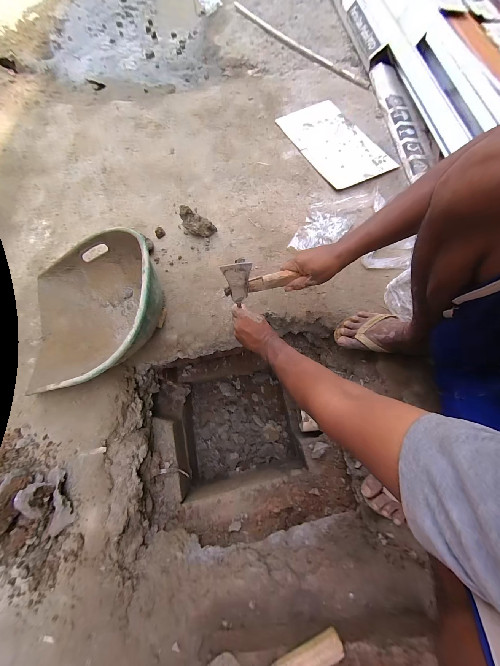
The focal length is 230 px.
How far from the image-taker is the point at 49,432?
1.857ft

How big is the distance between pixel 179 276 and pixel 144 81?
43.21 inches

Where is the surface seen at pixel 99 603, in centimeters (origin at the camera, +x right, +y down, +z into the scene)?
(-30.8, 55.5, 47.4)

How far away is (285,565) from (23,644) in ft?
1.712

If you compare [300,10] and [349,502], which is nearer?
[349,502]

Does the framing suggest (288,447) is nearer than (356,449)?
No

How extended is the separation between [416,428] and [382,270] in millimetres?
574

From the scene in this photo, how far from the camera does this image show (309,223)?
0.715 meters

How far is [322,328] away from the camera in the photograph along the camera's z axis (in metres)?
0.672

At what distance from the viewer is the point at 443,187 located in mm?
240

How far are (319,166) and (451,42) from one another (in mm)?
823

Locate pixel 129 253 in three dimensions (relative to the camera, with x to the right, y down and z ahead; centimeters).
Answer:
(-32.9, -21.8, 63.5)

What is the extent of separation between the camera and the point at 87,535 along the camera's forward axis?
1.642 feet

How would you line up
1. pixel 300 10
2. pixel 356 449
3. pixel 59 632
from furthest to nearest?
pixel 300 10 > pixel 59 632 > pixel 356 449

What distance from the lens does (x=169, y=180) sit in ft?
2.710

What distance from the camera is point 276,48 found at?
1079mm

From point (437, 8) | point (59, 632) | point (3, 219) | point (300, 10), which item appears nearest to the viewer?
point (59, 632)

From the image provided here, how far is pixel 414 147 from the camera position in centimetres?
77.6

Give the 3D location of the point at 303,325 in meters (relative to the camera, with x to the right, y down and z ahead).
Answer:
(0.152, -0.022, 0.655)

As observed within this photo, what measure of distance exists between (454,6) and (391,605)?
2133 mm

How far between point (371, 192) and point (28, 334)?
1095mm

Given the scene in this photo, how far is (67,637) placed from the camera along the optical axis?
0.441 meters

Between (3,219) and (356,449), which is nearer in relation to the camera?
(356,449)
